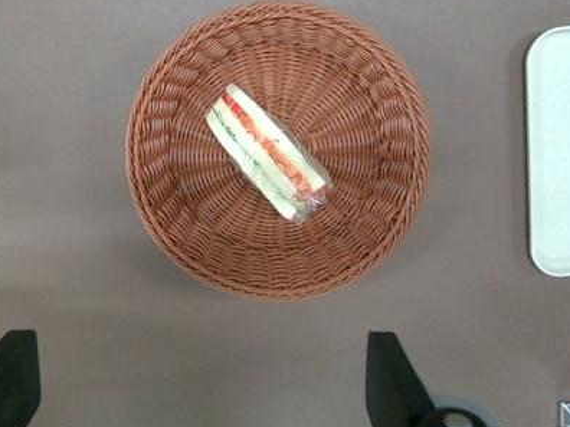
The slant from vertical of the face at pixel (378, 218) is 35 deg.
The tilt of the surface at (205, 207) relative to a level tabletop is 3 deg.
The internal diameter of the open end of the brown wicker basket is 27.2 centimeters.
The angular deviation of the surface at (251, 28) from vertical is 25 deg.
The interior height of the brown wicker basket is 4.5 centimeters.
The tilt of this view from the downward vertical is 16 deg.
